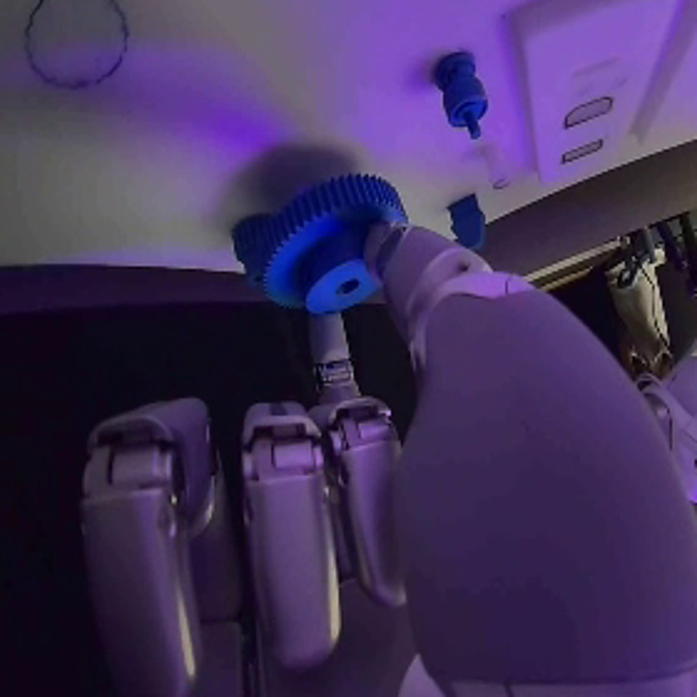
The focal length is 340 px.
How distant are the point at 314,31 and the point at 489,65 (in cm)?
5.9

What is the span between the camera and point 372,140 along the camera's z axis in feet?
0.396

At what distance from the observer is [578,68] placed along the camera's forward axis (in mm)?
82

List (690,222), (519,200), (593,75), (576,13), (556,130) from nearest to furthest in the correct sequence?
(576,13) < (593,75) < (556,130) < (519,200) < (690,222)

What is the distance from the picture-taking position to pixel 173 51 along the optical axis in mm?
64

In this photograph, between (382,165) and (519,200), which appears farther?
(519,200)

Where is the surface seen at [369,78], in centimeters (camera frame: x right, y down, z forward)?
(0.3, -6.5, 9.1)

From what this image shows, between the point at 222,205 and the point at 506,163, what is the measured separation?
0.139 meters

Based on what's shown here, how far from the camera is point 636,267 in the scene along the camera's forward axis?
97.6 cm

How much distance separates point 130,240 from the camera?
12.2 centimetres

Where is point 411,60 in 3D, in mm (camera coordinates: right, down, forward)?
(15, -69, 87)

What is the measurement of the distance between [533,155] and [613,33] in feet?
0.261

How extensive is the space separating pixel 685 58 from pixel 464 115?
0.096 metres

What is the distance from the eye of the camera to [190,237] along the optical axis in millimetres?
140

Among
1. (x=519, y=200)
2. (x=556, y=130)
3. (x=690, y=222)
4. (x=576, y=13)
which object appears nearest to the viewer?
(x=576, y=13)

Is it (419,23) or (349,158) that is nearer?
(419,23)

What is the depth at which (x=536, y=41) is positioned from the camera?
73 mm

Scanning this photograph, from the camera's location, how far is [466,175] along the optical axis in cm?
16.2

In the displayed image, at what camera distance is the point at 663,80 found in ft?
0.270

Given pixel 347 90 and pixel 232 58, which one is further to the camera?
pixel 347 90

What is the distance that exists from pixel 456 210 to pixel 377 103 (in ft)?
0.341

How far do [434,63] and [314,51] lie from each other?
0.123 feet

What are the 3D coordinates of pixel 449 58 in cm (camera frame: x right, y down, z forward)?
(2.7, -7.2, 8.7)
